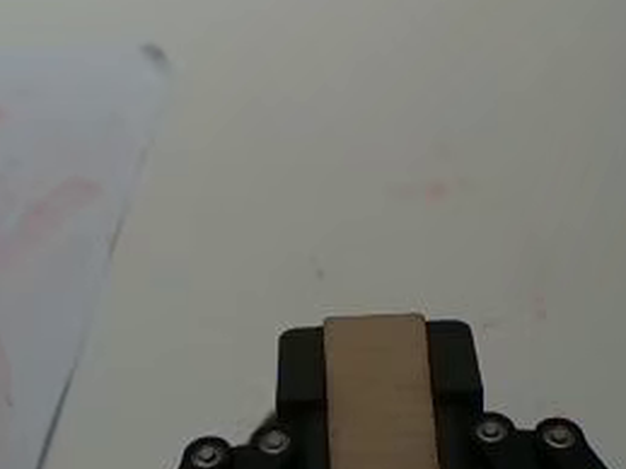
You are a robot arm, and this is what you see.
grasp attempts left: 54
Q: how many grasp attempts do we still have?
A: 54 grasp attempts
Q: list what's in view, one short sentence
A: A black gripper holding a light brown block, and a white sheet with reddish smudges on a pale surface.
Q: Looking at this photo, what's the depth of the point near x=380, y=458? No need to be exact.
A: The point near x=380, y=458 sits about 15 cm away.
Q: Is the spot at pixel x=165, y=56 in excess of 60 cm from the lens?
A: no
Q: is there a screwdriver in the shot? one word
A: No
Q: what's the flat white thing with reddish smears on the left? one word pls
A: Paper
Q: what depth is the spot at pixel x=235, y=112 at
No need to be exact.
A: Its depth is about 34 cm.
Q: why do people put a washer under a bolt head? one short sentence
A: It spreads the clamping load and protects the surface underneath.
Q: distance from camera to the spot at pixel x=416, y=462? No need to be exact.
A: Depth: 15 cm.
